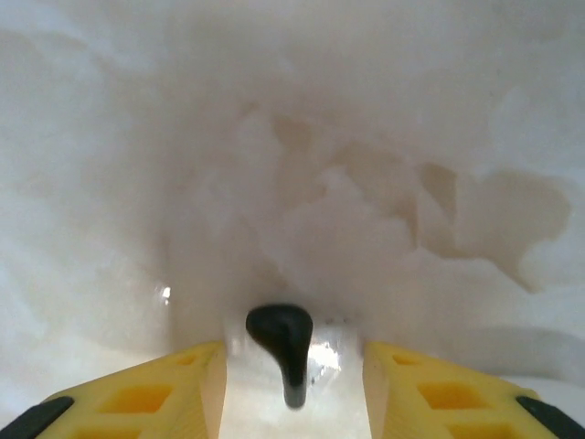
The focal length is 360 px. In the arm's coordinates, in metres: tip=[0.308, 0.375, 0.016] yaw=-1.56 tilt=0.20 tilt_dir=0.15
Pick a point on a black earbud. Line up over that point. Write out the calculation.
Black earbud: pixel (281, 328)
Where the gripper would land: (295, 355)
Error right in the picture ~ -0.003 m
Error up in the picture ~ 0.008 m
Picture right, in the arm's axes = (cos(yaw), sin(yaw)) = (cos(-1.56), sin(-1.56)) = (0.011, -1.000)
Picture up, in the arm's axes = (-sin(yaw), cos(yaw)) = (1.000, 0.011)
Move = error right * picture right + error up * picture up = -0.003 * (0.011, -1.000) + 0.008 * (1.000, 0.011) = (0.008, 0.003) m
Target = tip + move = (0.308, 0.375) + (0.008, 0.003) = (0.316, 0.378) m
Length of the move = sqrt(0.008**2 + 0.003**2) = 0.009 m
Lined up already (within 0.02 m)? 0.009 < 0.02, so yes
